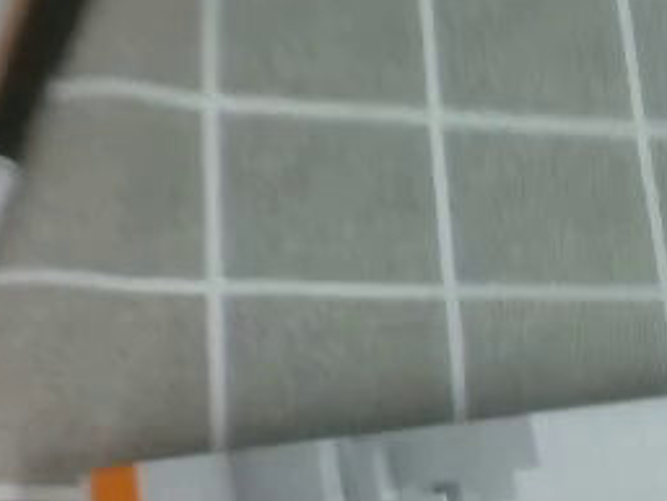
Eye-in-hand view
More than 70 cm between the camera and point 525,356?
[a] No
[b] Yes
[a]
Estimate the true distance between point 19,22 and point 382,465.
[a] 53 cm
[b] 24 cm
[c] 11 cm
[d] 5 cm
[c]
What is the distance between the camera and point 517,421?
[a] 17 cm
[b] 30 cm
[b]
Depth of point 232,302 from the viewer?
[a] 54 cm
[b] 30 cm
[b]
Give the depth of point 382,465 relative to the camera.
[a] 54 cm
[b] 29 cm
[b]
